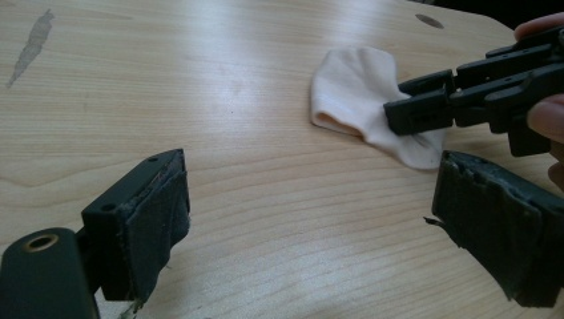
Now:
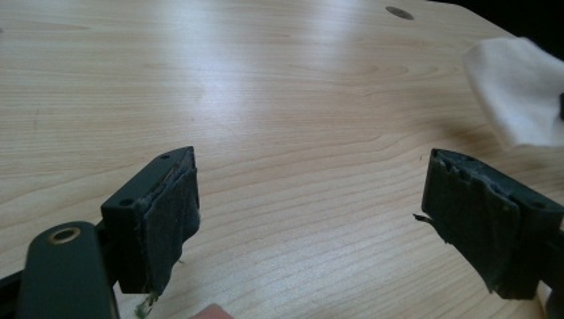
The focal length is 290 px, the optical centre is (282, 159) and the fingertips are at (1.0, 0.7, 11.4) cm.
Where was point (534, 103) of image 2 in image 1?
out of view
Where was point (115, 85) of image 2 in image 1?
[157, 74]
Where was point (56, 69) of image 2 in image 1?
[103, 56]
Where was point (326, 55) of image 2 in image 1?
[357, 58]
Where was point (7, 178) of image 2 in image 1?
[61, 156]
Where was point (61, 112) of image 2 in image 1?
[109, 96]
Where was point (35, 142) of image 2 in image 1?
[86, 124]
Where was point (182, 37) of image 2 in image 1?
[220, 32]
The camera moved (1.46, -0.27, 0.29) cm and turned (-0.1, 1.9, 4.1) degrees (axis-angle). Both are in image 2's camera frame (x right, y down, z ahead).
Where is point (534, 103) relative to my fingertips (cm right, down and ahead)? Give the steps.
Match in image 1: out of view, so can't triangulate
Depth ≈ 19.7 cm
Right of the camera ≈ 17.3 cm
Down from the camera ≈ -3.9 cm
Offset = (right, down, depth) - fingertips = (17.3, -3.9, 19.7) - (1.0, 0.7, 11.4) = (16.3, -4.6, 8.3) cm
If I closed now, would that point be between the fingertips? no
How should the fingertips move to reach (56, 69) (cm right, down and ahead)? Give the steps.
Match in image 1: (103, 56)
Lens distortion: small
Without the rotation = (103, 56) rotated by (0.1, -1.9, -4.1) degrees = (82, 67)
Parallax in x = 82 - 56 = 26 px
Pixels from centre = 82 - 282 = -200 px
Depth = (focal length * move right - pixels from centre * move ahead) / parallax = (290 * 1.46 - (-200) * 0.29) / 26 = (423.4 - (-58)) / 26 = 481.4 / 26 = 18.5 cm
Right of the camera ≈ -14.6 cm
Down from the camera ≈ -5.8 cm
Offset = (right, down, depth) - fingertips = (-14.6, -5.8, 18.5) - (1.0, 0.7, 11.4) = (-15.6, -6.5, 7.1) cm
If I closed now, would that point be between the fingertips? no
